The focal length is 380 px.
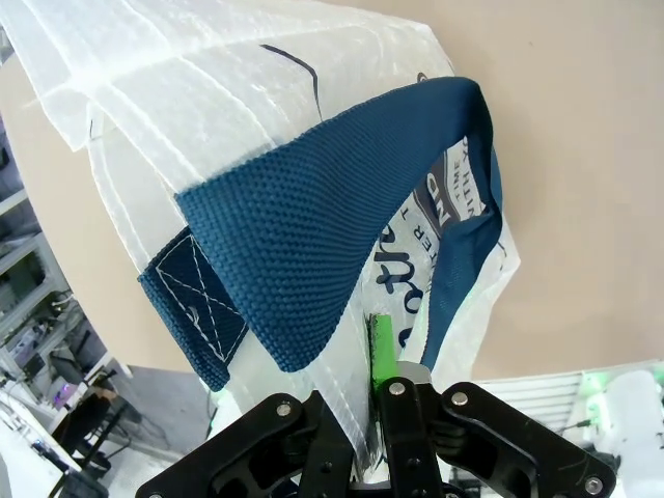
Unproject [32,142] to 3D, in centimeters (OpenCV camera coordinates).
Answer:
(-45.3, -16.9, 41.0)

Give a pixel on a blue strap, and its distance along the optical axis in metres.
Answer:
[312,250], 0.078 metres

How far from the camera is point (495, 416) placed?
0.293ft

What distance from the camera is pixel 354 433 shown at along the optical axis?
0.090 m

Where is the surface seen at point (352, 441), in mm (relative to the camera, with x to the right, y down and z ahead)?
(4, 47, 87)

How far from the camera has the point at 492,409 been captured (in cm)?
9.2

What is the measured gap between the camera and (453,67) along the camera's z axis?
288 mm

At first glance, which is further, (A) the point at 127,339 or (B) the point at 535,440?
(A) the point at 127,339

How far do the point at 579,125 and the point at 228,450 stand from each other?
1.186ft

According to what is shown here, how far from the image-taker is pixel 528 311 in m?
0.379

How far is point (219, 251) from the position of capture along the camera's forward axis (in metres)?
0.070

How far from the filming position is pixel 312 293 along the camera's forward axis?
0.079 metres

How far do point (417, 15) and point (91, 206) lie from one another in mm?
457

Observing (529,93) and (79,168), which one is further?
(79,168)

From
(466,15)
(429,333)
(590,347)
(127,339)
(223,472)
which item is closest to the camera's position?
(223,472)

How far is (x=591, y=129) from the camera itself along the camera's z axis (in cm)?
28.0

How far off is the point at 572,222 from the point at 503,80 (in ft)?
0.508

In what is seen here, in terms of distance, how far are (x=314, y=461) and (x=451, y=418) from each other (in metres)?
0.039
